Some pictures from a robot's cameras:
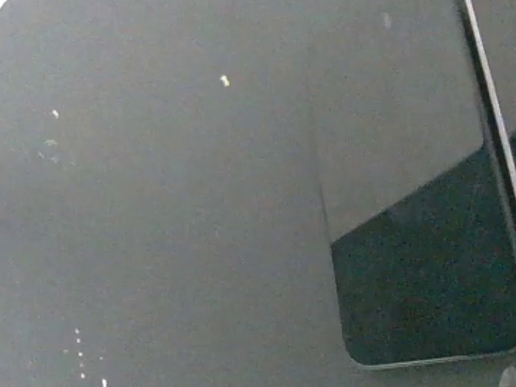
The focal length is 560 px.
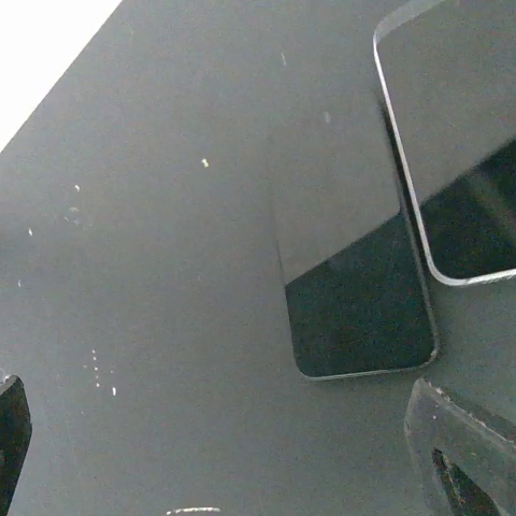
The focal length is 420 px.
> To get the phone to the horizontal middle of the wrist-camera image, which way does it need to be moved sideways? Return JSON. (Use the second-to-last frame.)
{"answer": "left"}
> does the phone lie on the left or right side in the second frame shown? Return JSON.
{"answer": "right"}
